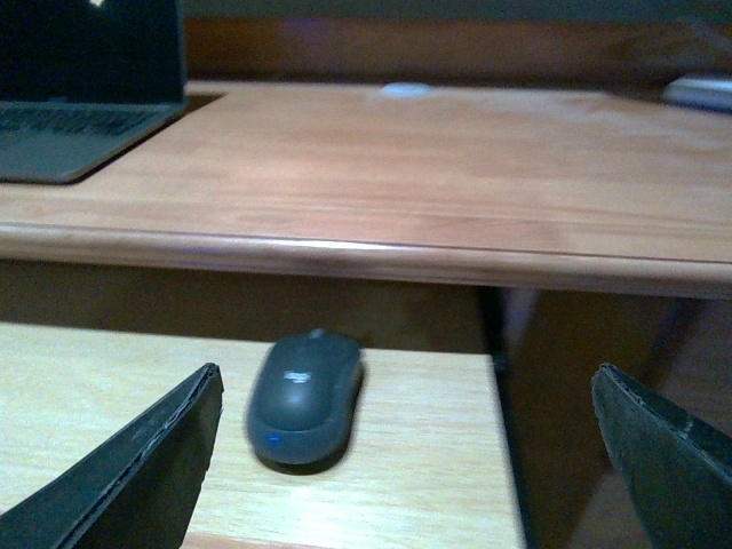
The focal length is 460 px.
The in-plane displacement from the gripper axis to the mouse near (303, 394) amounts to 0.042 m left and 0.104 m down.
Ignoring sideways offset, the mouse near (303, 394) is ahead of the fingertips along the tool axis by 0.104 m.
